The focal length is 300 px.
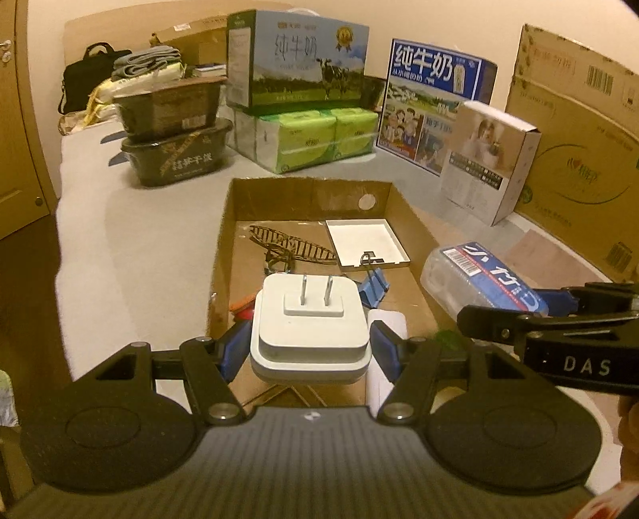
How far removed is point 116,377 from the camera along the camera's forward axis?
0.071m

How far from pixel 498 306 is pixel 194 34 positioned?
4.616 ft

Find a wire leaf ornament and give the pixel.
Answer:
(292, 246)

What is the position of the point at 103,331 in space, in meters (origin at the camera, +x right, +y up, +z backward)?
(-0.205, -0.078, -0.233)

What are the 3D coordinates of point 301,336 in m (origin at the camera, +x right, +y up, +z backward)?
(-0.005, -0.038, -0.130)

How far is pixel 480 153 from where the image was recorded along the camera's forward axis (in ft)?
1.368

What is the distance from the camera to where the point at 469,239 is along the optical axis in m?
0.408

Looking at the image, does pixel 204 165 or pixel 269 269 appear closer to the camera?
pixel 269 269

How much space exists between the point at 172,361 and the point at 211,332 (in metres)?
0.101

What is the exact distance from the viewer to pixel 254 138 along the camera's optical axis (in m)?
0.510

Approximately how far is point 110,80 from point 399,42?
0.955 m

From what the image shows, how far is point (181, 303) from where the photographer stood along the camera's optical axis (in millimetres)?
273

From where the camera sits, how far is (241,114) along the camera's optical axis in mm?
501

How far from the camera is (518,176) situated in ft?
1.357

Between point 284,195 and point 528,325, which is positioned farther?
point 284,195

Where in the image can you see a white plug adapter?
[310, 319]

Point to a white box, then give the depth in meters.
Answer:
[487, 160], 0.410 meters

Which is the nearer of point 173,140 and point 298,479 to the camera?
point 298,479

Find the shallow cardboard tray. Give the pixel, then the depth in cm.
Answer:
(304,192), 36.8 cm

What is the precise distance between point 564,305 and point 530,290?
1.13 inches

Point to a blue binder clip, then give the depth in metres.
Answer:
(374, 286), 0.290 metres

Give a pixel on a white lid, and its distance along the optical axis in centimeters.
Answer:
[366,244], 36.4 centimeters

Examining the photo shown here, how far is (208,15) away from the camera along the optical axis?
1084 mm
